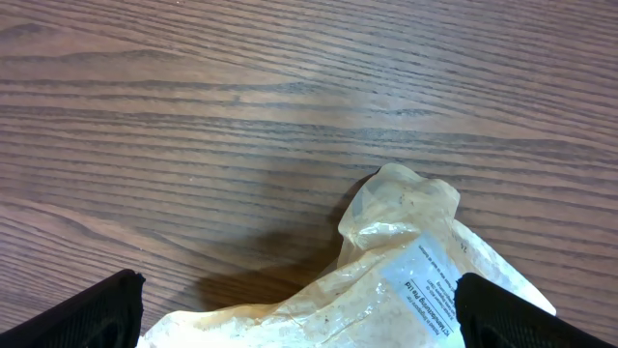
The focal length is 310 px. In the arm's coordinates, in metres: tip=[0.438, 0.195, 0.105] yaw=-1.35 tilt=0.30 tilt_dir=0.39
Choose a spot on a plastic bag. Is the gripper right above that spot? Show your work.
Plastic bag: at (406, 261)
Where the gripper would land: (315, 204)
Offset right in the image: about 0.045 m
Offset up in the image: about -0.014 m
Image right, in the arm's axes = (cos(yaw), sin(yaw)) = (cos(-1.35), sin(-1.35)) = (0.219, -0.976)
Image up, in the arm's axes = (-sin(yaw), cos(yaw)) = (0.976, 0.219)
Move = offset right * image right + offset up * image up = 0.045 * (0.219, -0.976) + (-0.014) * (0.976, 0.219) = (-0.004, -0.047) m
New position = tip + move = (0.438, 0.195) + (-0.004, -0.047) = (0.434, 0.148) m
Distance to move = sqrt((-0.004)^2 + (-0.047)^2) = 0.047 m
Lined up (within 0.02 m)? 0.047 >= 0.02, so no
